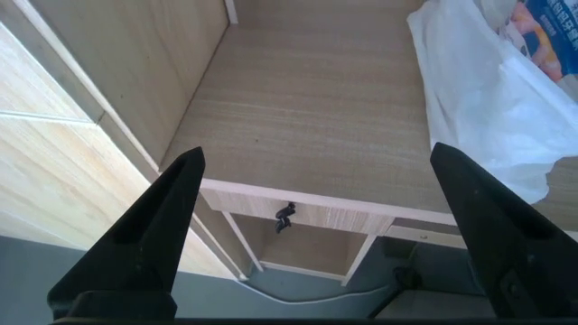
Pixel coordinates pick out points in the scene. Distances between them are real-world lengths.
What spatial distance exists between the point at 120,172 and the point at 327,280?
0.786 metres

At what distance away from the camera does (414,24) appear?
0.447 meters

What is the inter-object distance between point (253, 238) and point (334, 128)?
1.540 ft

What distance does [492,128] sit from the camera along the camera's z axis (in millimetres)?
275

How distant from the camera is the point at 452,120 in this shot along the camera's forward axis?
0.323m

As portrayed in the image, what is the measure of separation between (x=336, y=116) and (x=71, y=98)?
30.3 cm

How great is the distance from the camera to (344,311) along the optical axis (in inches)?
36.39

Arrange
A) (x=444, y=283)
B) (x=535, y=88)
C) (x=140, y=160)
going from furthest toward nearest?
1. (x=444, y=283)
2. (x=140, y=160)
3. (x=535, y=88)

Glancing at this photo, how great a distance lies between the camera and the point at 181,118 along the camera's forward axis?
1.378ft

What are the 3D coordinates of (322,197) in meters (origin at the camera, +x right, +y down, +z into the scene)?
(0.042, 0.033, 0.352)

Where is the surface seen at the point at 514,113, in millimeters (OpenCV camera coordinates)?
(206, -51, 264)

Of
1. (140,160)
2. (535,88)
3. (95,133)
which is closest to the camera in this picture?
(535,88)

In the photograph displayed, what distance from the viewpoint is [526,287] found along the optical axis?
0.253 feet

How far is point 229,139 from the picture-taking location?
399 mm

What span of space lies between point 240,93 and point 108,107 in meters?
0.197

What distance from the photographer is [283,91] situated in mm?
444

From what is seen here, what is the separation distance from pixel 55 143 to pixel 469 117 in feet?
1.448

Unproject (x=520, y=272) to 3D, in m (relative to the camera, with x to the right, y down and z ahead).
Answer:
(0.063, 0.028, 0.079)

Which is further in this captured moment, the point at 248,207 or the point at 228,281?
the point at 228,281

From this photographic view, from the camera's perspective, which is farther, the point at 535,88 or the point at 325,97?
the point at 325,97

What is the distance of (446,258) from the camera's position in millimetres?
992

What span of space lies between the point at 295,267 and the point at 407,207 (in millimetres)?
611

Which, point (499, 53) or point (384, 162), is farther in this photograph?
point (384, 162)
